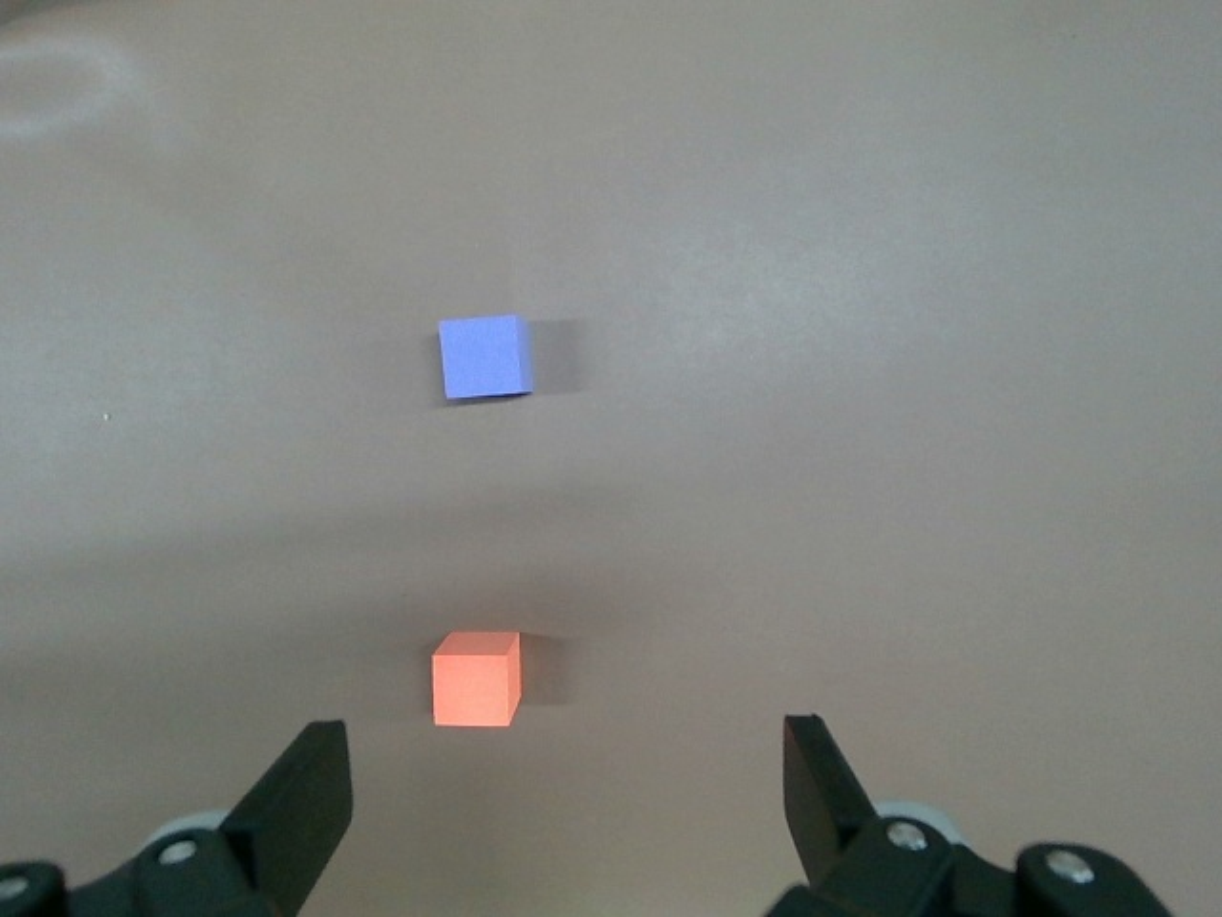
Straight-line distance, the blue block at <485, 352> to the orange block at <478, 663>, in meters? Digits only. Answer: 0.249
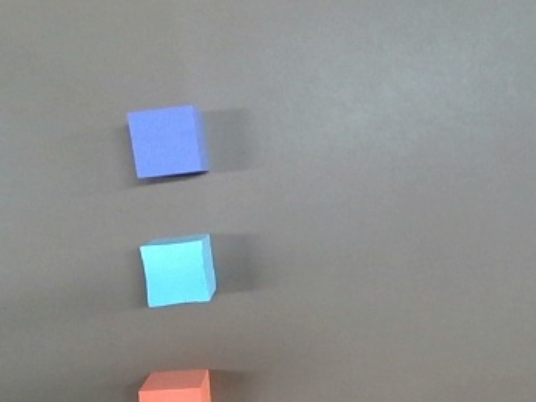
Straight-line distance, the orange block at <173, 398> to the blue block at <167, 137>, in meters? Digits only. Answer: 0.251
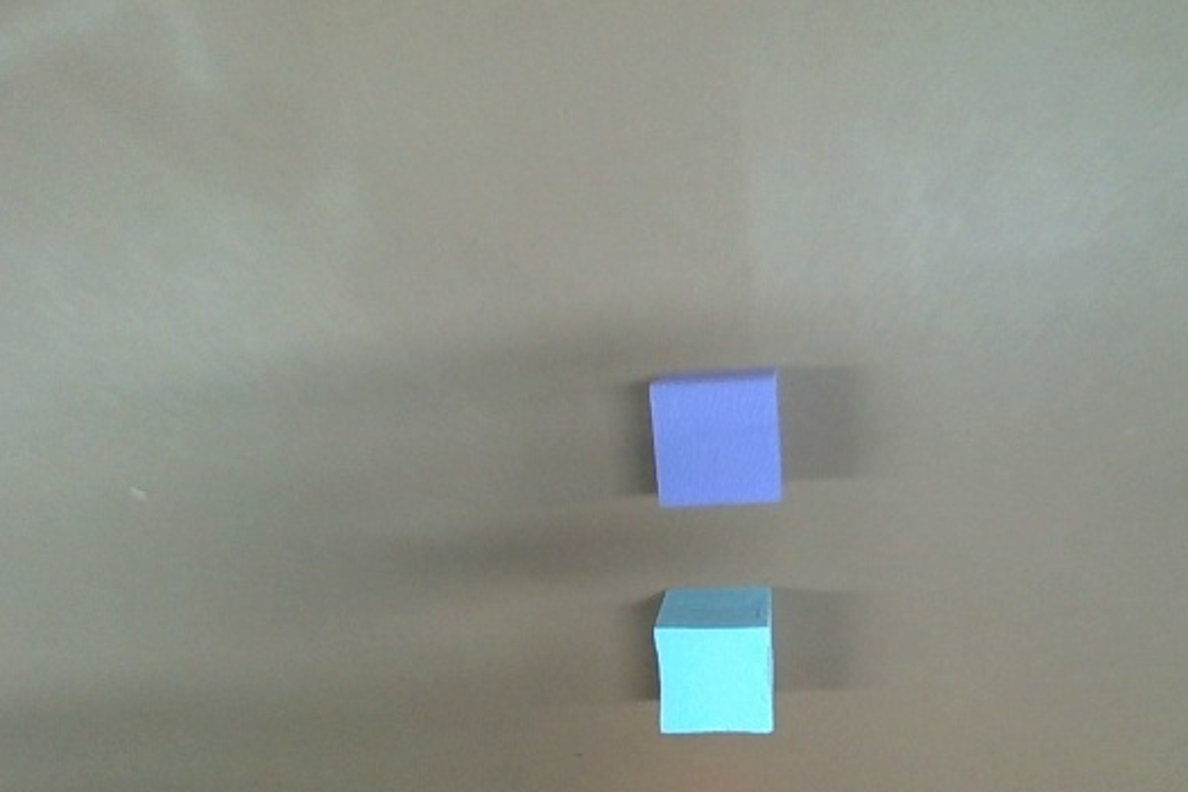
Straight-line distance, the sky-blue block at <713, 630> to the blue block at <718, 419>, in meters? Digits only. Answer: 0.107
